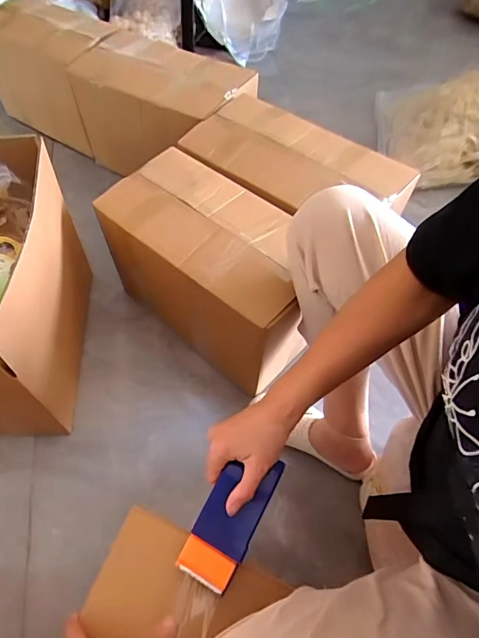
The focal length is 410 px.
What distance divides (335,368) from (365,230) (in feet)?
0.636

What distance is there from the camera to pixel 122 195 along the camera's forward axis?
0.731 m

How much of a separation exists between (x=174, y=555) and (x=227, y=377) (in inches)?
16.92

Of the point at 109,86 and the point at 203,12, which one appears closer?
the point at 109,86

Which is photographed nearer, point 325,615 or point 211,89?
point 325,615

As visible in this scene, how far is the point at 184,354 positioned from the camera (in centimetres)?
87.3

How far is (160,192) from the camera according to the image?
749mm

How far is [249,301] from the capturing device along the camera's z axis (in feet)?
2.097

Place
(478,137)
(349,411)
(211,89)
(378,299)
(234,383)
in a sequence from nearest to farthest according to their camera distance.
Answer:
(378,299) → (349,411) → (234,383) → (211,89) → (478,137)

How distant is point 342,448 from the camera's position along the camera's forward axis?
2.270 ft

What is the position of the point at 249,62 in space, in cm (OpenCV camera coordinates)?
(2.4, -86.5, 149.8)

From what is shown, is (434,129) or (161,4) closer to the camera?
(434,129)

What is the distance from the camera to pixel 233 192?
0.763 meters

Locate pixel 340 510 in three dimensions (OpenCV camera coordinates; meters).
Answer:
(0.171, 0.330, 0.711)

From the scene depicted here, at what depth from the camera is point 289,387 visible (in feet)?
1.456

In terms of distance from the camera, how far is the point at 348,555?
0.683 meters

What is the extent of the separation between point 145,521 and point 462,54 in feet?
5.416

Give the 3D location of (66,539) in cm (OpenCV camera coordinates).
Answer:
(-29.6, 37.8, 65.1)

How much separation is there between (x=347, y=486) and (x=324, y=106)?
4.129 feet

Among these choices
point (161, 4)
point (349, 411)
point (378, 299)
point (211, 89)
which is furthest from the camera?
point (161, 4)

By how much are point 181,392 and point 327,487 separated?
0.325 meters

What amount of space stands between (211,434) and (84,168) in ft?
3.277

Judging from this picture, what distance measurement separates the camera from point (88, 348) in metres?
0.879
